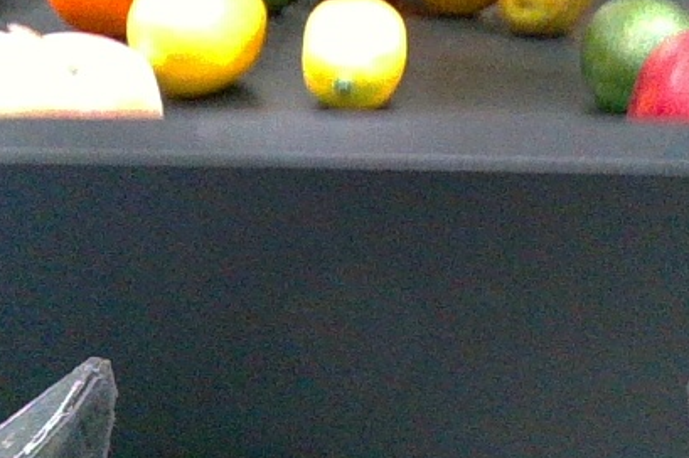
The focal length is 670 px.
Q: If the lemon were exchanged with the rounder yellow fruit at pixel [194, 29], would the lemon have to travel leftward in the camera's view?
A: yes
Q: Judged from the camera's view, is the sentence 'the rounder yellow fruit at pixel [194, 29] is not on the gripper's right' false or true?
A: true
